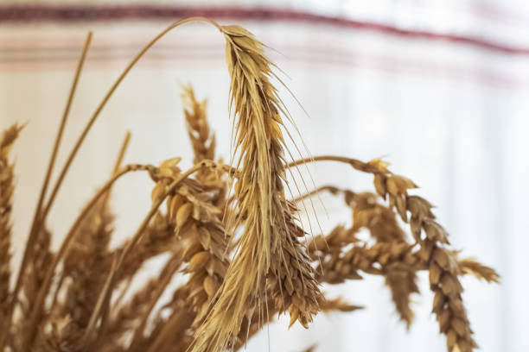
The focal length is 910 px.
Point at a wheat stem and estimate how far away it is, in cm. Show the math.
Location: (132, 243)
Edge pixels: (82, 340), (203, 160)
Apparent size = √((203 − 82)² + (340 − 160)²) = 217 px
Physical size ≈ 6.9 cm
Distance from the camera = focal length × physical size / apparent size = 910 × 6.9 / 217 = 28.9 cm
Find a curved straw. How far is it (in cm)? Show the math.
Location: (105, 103)
Edge pixels: (41, 223), (189, 17)
Apparent size = √((189 − 41)² + (223 − 17)²) = 254 px
Physical size ≈ 8.6 cm
Distance from the camera = focal length × physical size / apparent size = 910 × 8.6 / 254 = 30.8 cm
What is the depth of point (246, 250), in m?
0.238
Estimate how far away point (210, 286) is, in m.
0.258
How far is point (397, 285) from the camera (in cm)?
34.3
